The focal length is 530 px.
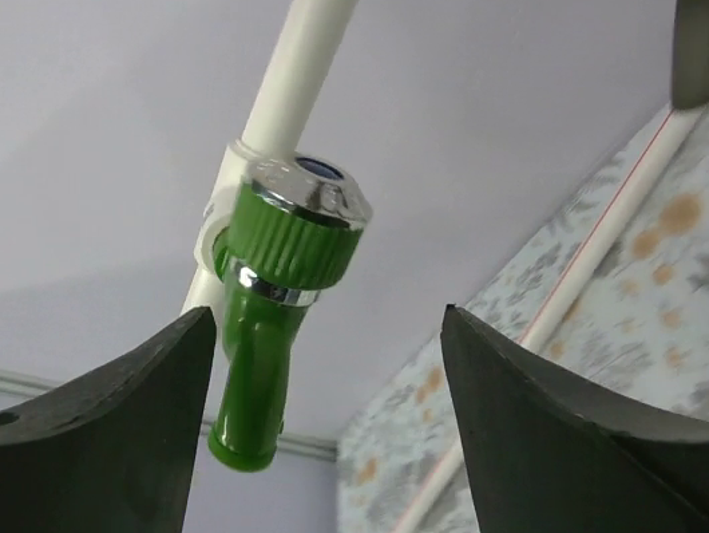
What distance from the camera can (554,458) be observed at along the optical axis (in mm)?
81

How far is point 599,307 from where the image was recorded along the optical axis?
531mm

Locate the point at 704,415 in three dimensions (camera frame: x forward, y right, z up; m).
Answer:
(0.407, 0.266, -0.114)

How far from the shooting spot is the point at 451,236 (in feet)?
2.203

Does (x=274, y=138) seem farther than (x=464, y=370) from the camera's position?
Yes

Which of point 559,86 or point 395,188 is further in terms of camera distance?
point 395,188

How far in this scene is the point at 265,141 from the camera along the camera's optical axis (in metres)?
0.227

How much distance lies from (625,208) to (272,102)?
422 millimetres

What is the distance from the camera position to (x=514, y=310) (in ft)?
2.144

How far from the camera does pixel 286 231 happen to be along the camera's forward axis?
0.130m

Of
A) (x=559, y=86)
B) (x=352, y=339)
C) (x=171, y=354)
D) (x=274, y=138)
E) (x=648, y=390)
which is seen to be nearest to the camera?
(x=171, y=354)

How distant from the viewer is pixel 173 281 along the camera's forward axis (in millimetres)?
723

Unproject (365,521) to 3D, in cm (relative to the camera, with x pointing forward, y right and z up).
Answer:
(83.3, 1.8, -40.4)

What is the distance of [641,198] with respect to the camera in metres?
0.514

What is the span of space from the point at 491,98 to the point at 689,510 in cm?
53.2

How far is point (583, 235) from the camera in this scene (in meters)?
0.581

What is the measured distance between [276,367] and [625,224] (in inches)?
18.99

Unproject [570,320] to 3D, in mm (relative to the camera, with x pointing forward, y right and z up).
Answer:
(562, 228, -57)

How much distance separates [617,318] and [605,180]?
0.160m

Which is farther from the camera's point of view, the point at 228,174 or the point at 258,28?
the point at 258,28

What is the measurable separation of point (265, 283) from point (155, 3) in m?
0.439

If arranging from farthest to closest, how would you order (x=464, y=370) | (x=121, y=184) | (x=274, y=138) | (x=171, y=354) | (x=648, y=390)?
1. (x=121, y=184)
2. (x=648, y=390)
3. (x=274, y=138)
4. (x=464, y=370)
5. (x=171, y=354)
